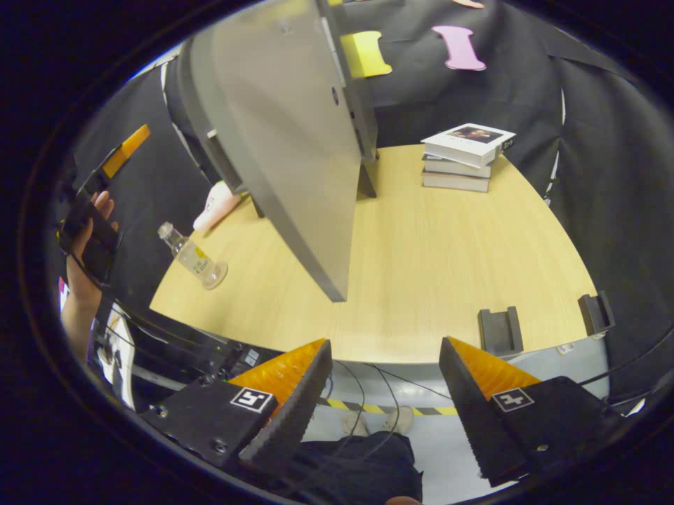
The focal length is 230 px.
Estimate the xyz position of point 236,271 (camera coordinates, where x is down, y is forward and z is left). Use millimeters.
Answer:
(44, 443, 215)

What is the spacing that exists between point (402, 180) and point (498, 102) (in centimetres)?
56.7

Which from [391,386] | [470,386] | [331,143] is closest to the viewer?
[470,386]

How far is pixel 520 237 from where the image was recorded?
0.275 meters

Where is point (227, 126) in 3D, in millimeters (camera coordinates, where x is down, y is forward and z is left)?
(-62, 76, 52)

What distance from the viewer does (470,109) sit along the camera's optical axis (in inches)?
21.07

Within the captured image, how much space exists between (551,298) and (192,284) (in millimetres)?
718

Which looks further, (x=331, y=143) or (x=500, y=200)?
(x=500, y=200)

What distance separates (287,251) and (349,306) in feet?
0.623

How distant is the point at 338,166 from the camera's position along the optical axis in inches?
9.25

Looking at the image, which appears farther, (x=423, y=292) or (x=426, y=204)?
(x=426, y=204)

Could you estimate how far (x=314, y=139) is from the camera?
0.564ft

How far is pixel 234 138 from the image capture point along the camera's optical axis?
0.081 metres

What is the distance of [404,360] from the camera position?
22.3 centimetres

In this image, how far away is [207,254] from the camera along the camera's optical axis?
0.551 metres

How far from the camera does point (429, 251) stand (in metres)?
0.322

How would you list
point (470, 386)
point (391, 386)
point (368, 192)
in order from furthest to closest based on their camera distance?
point (391, 386), point (368, 192), point (470, 386)

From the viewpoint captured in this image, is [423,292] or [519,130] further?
[519,130]

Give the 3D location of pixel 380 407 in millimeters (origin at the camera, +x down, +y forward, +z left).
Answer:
(709, 692, -136)

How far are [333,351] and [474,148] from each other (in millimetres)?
483

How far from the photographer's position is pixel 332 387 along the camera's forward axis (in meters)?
0.814

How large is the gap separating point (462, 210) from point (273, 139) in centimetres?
36.9

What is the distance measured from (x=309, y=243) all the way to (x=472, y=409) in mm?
135
